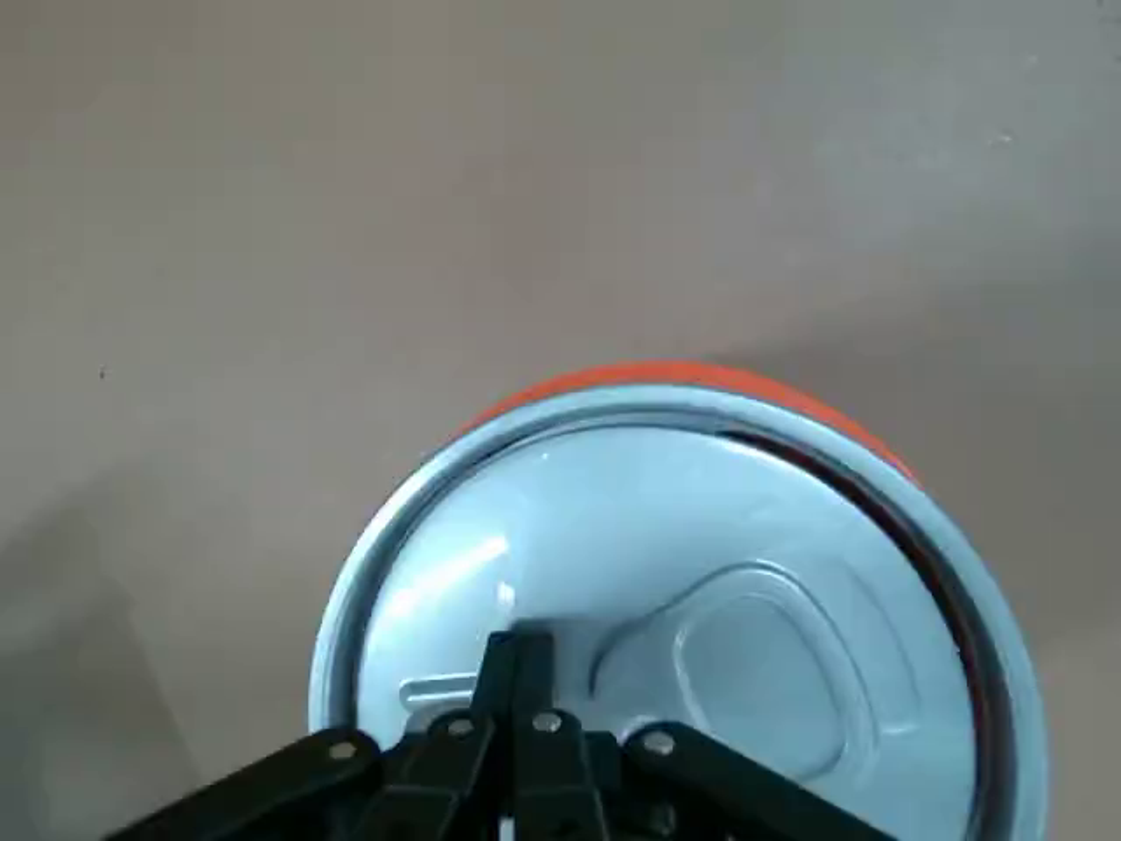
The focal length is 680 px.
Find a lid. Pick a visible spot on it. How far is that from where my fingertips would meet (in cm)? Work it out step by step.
Where the fingertips would meet: at (525, 661), depth ≈ 15.6 cm
Lid: at (713, 591), depth ≈ 14.7 cm
Ahead = object depth − fingertip depth = 14.7 − 15.6 = -0.9 cm
Right of the fingertips ≈ 4.1 cm
Down from the fingertips ≈ -1.8 cm
Distance = √(ahead² + right² + down²) = √((-0.9)² + 4.1² + (-1.8)²) = 4.6 cm
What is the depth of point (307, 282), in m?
0.383
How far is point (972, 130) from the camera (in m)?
0.322
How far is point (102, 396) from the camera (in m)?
0.410
